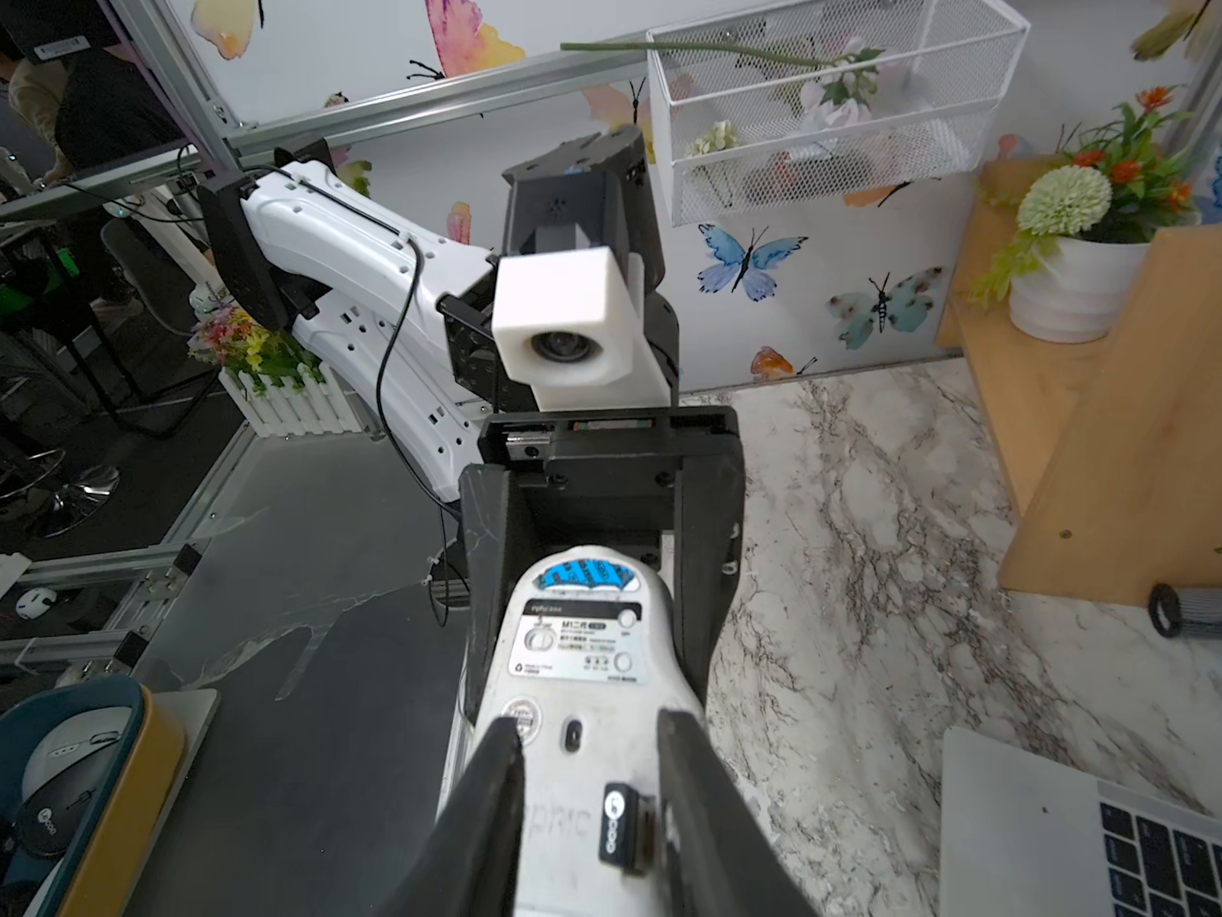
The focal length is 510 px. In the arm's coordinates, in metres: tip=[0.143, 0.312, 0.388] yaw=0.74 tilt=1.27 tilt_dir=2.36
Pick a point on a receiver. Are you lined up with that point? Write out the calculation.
Receiver: at (626, 826)
Where the gripper would land, going straight down: (604, 797)
Offset right in the picture ≈ 0.005 m
Offset up in the picture ≈ -0.006 m
Picture right, in the arm's axes = (cos(yaw), sin(yaw)) = (cos(0.74), sin(0.74)) = (0.738, 0.674)
Picture up, in the arm's axes = (-sin(yaw), cos(yaw)) = (-0.674, 0.738)
Move = offset right * picture right + offset up * picture up = 0.005 * (0.738, 0.674) + (-0.006) * (-0.674, 0.738) = (0.008, -0.001) m
New position = tip + move = (0.143, 0.312) + (0.008, -0.001) = (0.151, 0.311) m
Distance to move = sqrt(0.008^2 + (-0.001)^2) = 0.008 m
Lined up (within 0.02 m)? 0.008 < 0.02, so yes
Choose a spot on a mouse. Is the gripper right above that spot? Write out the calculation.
Mouse: at (579, 676)
Where the gripper would land, going straight down: (604, 797)
Offset right in the picture ≈ -0.007 m
Offset up in the picture ≈ 0.028 m
Picture right, in the arm's axes = (cos(yaw), sin(yaw)) = (cos(0.74), sin(0.74)) = (0.738, 0.674)
Picture up, in the arm's axes = (-sin(yaw), cos(yaw)) = (-0.674, 0.738)
Move = offset right * picture right + offset up * picture up = -0.007 * (0.738, 0.674) + 0.028 * (-0.674, 0.738) = (-0.024, 0.016) m
New position = tip + move = (0.143, 0.312) + (-0.024, 0.016) = (0.119, 0.328) m
Distance to move = sqrt((-0.024)^2 + 0.016^2) = 0.029 m
Lined up (within 0.02 m)? 0.029 >= 0.02, so no
